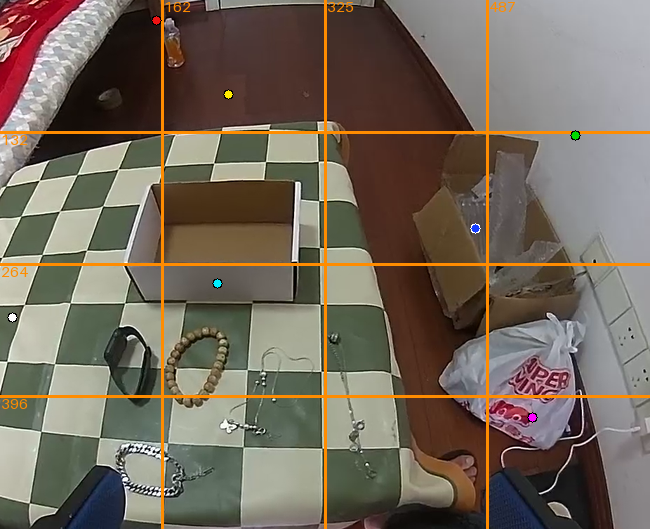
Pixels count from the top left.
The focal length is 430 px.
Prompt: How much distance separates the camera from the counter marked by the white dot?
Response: Looks like 44.2 cm.

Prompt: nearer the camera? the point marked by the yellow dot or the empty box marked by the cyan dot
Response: The empty box marked by the cyan dot is the nearer one.

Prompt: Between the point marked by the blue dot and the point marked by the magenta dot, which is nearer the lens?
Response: The nearer one is the point marked by the magenta dot.

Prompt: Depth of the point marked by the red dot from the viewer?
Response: I'd estimate 201.9 cm.

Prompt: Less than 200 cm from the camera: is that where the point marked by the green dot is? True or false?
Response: True

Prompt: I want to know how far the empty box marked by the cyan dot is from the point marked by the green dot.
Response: 84.1 cm

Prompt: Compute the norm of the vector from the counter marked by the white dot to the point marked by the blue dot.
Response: Roughly 98.4 cm in a straight line.

